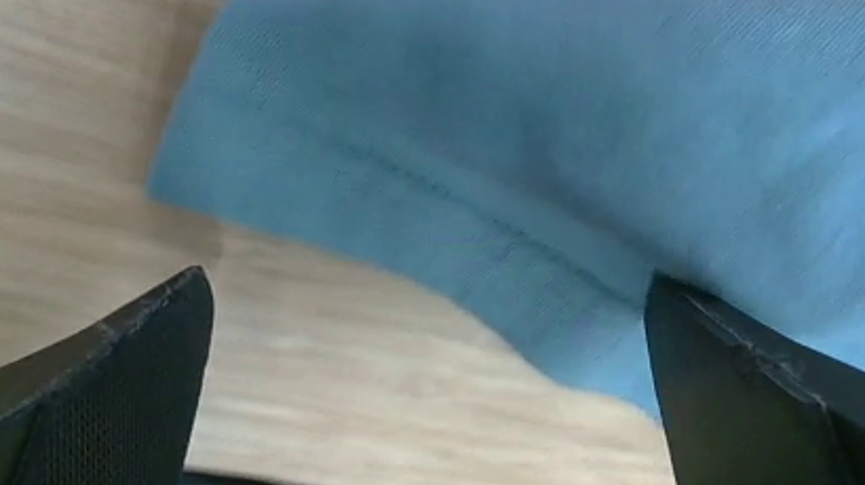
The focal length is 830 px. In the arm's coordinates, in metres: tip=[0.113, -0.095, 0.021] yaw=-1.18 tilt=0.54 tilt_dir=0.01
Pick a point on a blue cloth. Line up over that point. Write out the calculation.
Blue cloth: at (528, 125)
Where the gripper would land: (426, 282)
Error right in the image ≈ 0.016 m
Error up in the image ≈ 0.033 m
Image right, in the arm's axes = (cos(yaw), sin(yaw)) = (cos(-1.18), sin(-1.18)) = (0.381, -0.925)
Image up, in the arm's axes = (-sin(yaw), cos(yaw)) = (0.925, 0.381)
Move = error right * image right + error up * image up = 0.016 * (0.381, -0.925) + 0.033 * (0.925, 0.381) = (0.037, -0.002) m
New position = tip + move = (0.113, -0.095) + (0.037, -0.002) = (0.150, -0.097) m
Distance to move = sqrt(0.037^2 + (-0.002)^2) = 0.037 m
Lined up already (within 0.02 m)? 0.037 >= 0.02, so no
